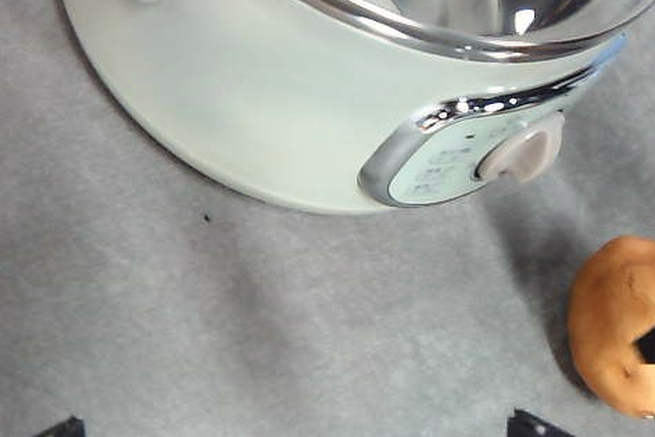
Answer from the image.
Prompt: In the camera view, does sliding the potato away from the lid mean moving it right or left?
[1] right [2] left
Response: 1

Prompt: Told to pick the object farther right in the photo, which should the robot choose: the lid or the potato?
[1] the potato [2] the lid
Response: 1

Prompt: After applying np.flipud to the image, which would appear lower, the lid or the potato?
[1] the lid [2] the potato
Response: 1

